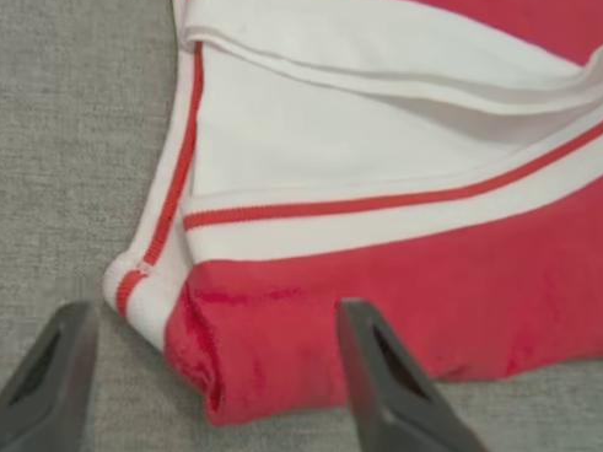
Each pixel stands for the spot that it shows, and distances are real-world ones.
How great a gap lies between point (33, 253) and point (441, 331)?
9.9 cm

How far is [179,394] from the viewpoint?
13.1cm

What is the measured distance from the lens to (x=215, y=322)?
0.391 feet

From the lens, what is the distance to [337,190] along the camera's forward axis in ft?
0.49

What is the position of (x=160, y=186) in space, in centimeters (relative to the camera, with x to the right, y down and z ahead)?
(-3.5, -1.0, 14.6)

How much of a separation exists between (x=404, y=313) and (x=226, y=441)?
0.05 m

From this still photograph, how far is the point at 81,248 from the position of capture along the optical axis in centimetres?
13.8

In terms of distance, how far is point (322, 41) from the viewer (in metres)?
0.17

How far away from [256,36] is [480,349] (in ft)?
0.34

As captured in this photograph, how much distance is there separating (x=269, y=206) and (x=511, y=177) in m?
0.08

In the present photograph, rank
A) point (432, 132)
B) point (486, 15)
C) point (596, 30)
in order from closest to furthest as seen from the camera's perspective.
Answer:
point (432, 132)
point (486, 15)
point (596, 30)

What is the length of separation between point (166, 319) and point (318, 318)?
0.111 ft

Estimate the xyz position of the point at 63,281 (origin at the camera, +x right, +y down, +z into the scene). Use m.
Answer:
(-0.055, 0.013, 0.133)

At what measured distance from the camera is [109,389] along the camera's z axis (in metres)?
0.13

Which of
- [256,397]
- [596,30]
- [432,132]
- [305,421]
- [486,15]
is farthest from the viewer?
[596,30]

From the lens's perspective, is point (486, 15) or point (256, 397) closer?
point (256, 397)

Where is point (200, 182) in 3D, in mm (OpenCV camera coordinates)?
(-24, -10, 142)

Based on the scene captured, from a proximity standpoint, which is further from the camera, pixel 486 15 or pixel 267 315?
pixel 486 15

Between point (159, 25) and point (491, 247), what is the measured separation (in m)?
0.11

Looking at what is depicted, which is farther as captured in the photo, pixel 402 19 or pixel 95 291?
pixel 402 19

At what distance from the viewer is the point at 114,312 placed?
0.13m

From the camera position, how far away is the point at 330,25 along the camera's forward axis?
175 mm

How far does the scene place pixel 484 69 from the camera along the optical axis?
177mm
